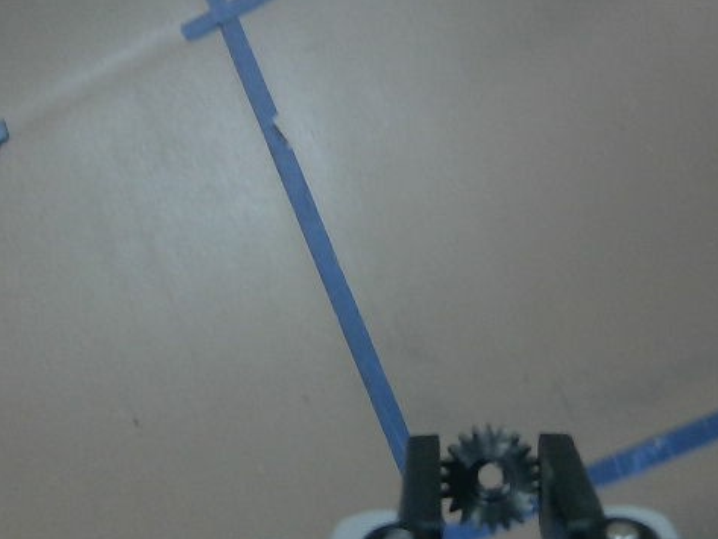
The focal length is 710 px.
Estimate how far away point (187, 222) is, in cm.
32.1
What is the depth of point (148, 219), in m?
0.325
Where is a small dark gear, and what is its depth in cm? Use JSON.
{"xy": [489, 501], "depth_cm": 13.9}
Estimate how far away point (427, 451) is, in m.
0.147
